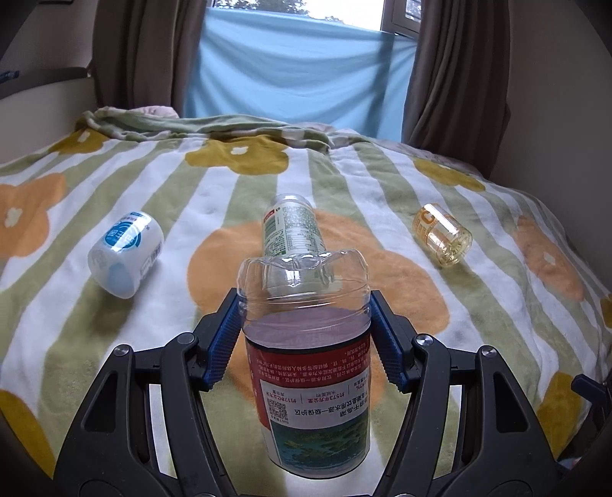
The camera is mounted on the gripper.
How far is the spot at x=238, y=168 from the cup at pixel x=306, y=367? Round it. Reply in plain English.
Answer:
Estimated: 0.43 m.
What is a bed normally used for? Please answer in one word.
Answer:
Sleeping
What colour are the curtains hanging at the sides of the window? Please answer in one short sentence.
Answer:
The curtains are greyish brown.
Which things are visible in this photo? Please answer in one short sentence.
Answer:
The photo shows a gripper, a clear bottle with a printed label, several other containers, a floral and striped bed covering, curtains, a blue cloth and a window.
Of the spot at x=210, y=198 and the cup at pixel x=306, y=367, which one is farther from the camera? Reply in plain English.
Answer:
I think the spot at x=210, y=198.
